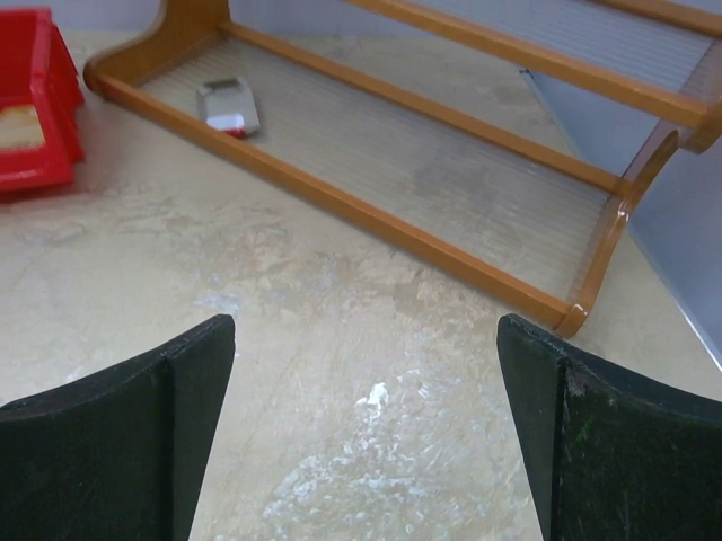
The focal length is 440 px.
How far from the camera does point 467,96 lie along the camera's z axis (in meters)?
0.511

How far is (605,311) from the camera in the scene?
0.339 metres

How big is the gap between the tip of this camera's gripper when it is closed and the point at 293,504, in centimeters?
14.5

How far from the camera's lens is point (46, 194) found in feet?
1.166

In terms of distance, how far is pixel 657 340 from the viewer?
32.7 cm

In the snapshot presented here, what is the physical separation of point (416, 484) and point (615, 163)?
366mm

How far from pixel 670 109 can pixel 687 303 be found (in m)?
0.229

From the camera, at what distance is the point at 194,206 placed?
362 millimetres

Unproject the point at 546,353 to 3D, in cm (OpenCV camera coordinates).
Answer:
(4.4, 1.9, 10.9)

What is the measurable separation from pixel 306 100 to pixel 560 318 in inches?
13.25

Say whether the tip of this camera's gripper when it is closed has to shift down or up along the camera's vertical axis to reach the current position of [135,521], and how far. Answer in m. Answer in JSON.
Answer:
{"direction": "down", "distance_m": 0.033}

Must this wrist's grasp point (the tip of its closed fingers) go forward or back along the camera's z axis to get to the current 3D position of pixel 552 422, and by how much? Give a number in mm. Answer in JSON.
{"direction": "back", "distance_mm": 43}

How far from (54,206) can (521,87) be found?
0.506 meters

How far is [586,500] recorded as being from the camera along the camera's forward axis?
9.0cm

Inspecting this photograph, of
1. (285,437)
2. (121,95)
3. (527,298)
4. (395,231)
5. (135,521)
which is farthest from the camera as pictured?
(121,95)

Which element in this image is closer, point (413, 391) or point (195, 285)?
point (413, 391)

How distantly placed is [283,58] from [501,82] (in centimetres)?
26.2

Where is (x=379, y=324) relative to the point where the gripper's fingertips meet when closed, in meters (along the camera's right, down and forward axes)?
(0.009, 0.017, 0.162)

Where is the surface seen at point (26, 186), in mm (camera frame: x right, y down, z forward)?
(-262, -69, 335)

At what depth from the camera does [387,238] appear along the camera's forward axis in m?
0.349

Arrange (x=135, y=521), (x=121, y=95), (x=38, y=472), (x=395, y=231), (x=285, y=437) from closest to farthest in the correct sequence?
(x=38, y=472) → (x=135, y=521) → (x=285, y=437) → (x=395, y=231) → (x=121, y=95)

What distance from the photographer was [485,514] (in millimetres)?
244

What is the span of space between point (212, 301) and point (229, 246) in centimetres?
5.1

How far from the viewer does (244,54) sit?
51.3 centimetres

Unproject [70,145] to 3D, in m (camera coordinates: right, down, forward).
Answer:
(-0.243, -0.107, 0.357)

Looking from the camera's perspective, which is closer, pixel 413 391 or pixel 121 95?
pixel 413 391

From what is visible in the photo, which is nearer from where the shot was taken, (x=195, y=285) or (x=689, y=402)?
(x=689, y=402)
